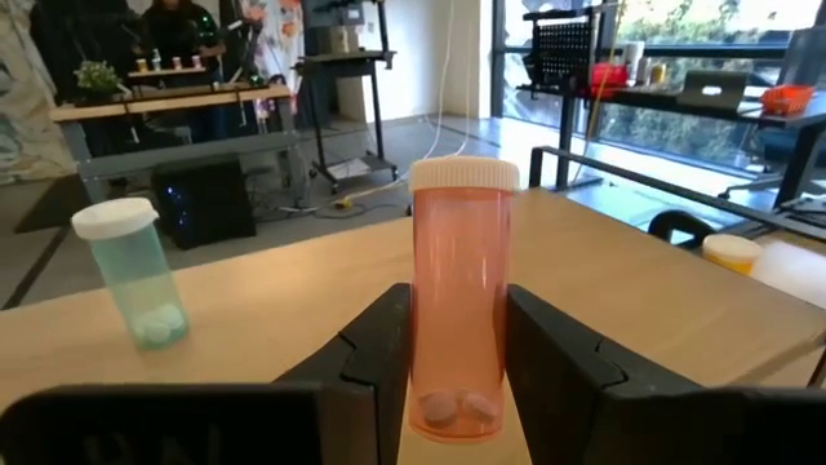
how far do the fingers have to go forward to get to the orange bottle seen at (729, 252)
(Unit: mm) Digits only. 261
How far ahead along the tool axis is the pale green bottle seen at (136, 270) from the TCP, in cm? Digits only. 5.6
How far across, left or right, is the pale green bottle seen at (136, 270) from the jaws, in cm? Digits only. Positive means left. 12.4
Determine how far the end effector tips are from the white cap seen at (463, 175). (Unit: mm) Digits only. 36
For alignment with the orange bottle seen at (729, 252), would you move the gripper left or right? right
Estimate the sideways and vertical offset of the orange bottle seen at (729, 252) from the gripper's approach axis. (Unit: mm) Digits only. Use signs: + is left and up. -280, -89
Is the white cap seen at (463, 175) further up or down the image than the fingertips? up
